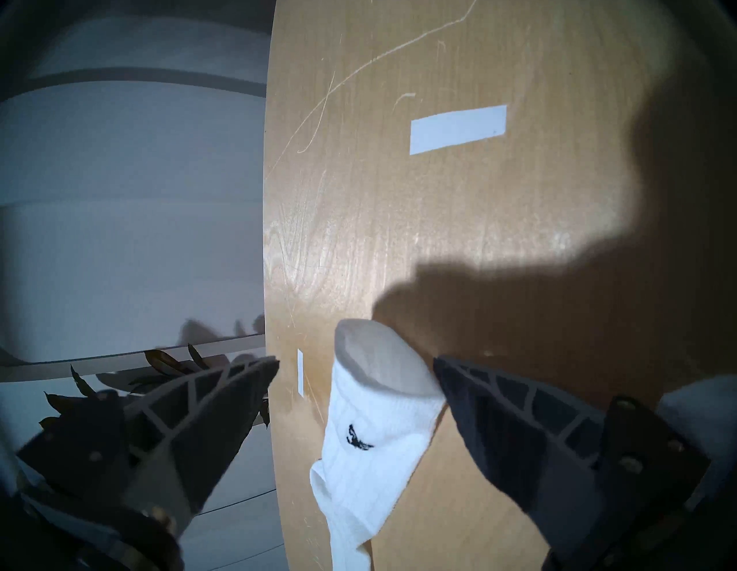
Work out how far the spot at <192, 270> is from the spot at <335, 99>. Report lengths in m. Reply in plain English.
Estimated: 1.523 metres.
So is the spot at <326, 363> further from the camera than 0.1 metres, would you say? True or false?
True.
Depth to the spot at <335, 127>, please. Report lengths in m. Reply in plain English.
I'd say 0.164 metres.
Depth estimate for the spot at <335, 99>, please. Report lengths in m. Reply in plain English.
Somewhere near 0.162 metres.
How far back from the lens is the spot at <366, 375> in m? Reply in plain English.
0.124 metres, roughly.
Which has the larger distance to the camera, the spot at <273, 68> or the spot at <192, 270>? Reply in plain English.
That would be the spot at <192, 270>.
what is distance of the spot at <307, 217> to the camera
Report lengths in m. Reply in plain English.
Its depth is about 0.204 metres.
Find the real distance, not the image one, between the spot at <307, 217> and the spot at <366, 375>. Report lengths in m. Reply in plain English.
I get 0.128 metres.
